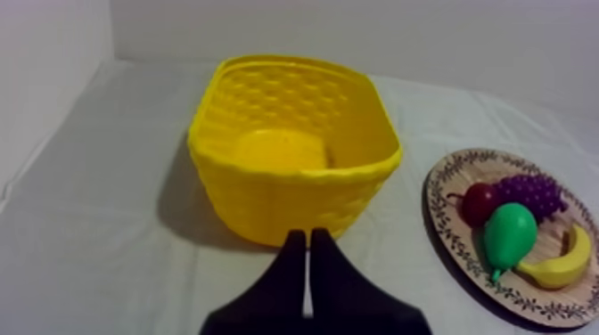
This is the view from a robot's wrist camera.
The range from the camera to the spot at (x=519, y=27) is 0.615 m.
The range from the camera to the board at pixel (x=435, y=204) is 0.404 m.
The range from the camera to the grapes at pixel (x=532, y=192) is 0.384 m.
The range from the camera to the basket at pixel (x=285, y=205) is 0.283 m.
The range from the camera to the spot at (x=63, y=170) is 0.382 m.
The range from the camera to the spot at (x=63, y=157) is 0.401 m.
